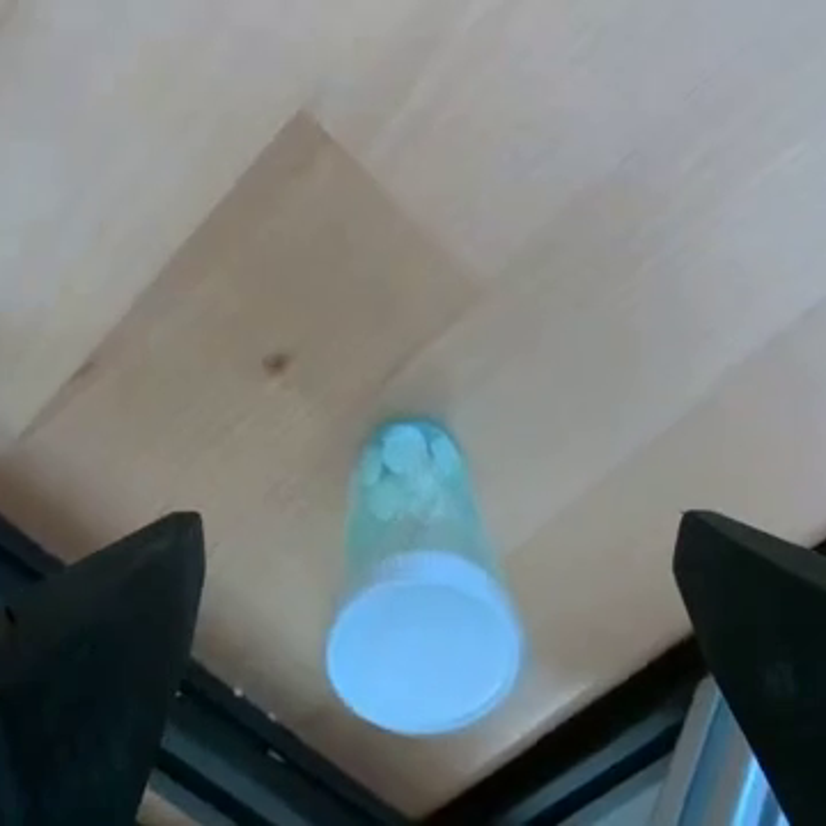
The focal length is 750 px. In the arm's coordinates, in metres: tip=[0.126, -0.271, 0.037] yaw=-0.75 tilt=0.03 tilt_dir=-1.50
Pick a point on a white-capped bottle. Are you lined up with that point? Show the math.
White-capped bottle: pixel (418, 616)
Where the gripper would land: (428, 549)
Error right in the picture ≈ -0.002 m
Error up in the picture ≈ -0.001 m
Picture right, in the arm's axes = (cos(yaw), sin(yaw)) = (cos(-0.75), sin(-0.75)) = (0.732, -0.682)
Picture up, in the arm's axes = (-sin(yaw), cos(yaw)) = (0.682, 0.732)
Move = error right * picture right + error up * picture up = -0.002 * (0.732, -0.682) + (-0.001) * (0.682, 0.732) = (-0.002, 0.001) m
New position = tip + move = (0.126, -0.271) + (-0.002, 0.001) = (0.124, -0.270) m
Length of the move = sqrt((-0.002)^2 + 0.001^2) = 0.002 m
Lined up (within 0.02 m)? 0.002 < 0.02, so yes
